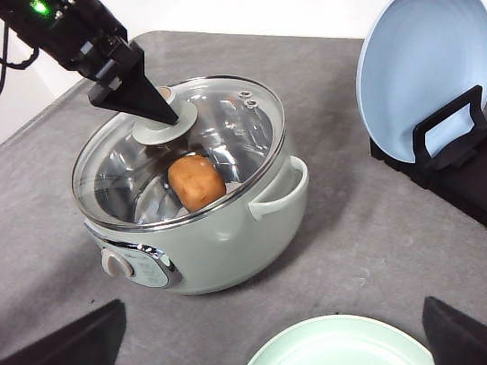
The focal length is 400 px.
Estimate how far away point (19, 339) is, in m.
0.488
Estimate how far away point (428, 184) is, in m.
0.490
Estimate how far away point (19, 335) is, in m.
0.492
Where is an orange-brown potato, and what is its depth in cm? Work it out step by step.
Position in the image: (195, 179)
Opposite edges: (175, 193), (214, 168)
Size in pixels = √((214 - 175)² + (193 - 168)²) = 46 px
Real size ≈ 5.3 cm
Distance = focal length × real size / size in pixels = 400 × 5.3 / 46 = 46.1 cm
